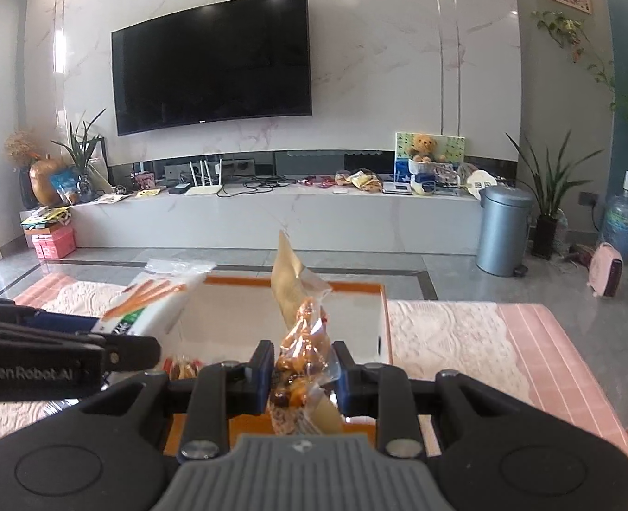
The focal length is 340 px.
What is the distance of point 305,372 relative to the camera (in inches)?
4.37

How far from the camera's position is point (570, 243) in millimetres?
1756

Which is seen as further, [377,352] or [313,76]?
[313,76]

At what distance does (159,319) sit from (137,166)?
7.235 feet

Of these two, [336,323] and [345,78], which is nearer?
[336,323]

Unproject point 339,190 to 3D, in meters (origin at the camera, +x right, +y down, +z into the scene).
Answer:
(0.128, -0.323, 1.725)

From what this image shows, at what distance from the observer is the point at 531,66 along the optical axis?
1.471 metres

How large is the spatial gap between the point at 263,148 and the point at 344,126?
0.465 m

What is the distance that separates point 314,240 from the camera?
5.848 feet

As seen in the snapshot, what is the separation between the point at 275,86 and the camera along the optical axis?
5.319ft

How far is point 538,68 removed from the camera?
4.809 feet

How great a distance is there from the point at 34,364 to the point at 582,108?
2.403m

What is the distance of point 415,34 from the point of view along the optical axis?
4.928ft

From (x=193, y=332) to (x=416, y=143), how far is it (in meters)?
1.599

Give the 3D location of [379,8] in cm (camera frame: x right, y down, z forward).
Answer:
(35.2, -130.0, 146.4)

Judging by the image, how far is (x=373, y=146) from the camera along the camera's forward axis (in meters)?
1.799

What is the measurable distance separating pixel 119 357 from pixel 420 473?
0.128 metres

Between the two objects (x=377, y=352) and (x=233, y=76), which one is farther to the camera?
(x=233, y=76)

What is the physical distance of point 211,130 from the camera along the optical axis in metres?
1.850

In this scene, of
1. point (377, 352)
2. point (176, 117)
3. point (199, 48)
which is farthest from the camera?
point (176, 117)

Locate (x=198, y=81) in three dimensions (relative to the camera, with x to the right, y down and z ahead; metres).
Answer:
(-0.621, -0.947, 1.646)

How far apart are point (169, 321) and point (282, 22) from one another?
176.9cm

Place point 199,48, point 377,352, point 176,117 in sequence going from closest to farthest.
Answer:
point 377,352
point 199,48
point 176,117
